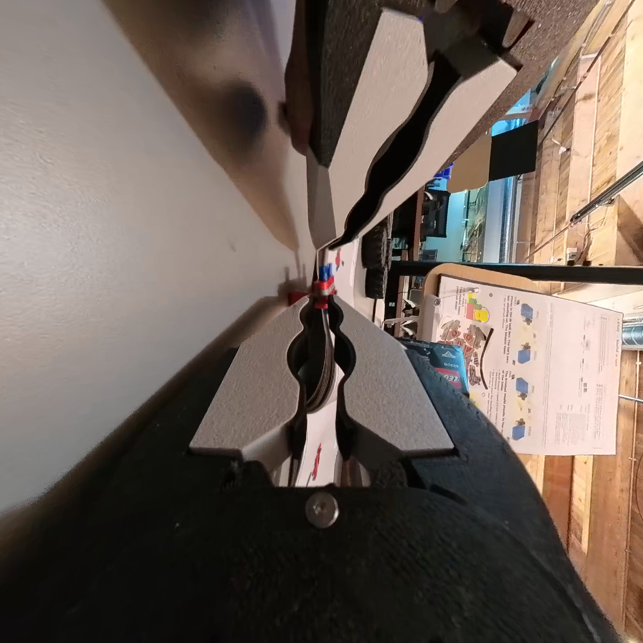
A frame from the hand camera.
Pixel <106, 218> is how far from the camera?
63 millimeters.
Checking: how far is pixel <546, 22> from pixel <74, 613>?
171 millimeters.
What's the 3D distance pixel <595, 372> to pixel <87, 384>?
744 millimeters.
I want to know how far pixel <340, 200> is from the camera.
115 millimeters.
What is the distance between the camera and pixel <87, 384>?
62 millimeters.
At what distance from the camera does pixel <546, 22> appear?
80 millimeters.
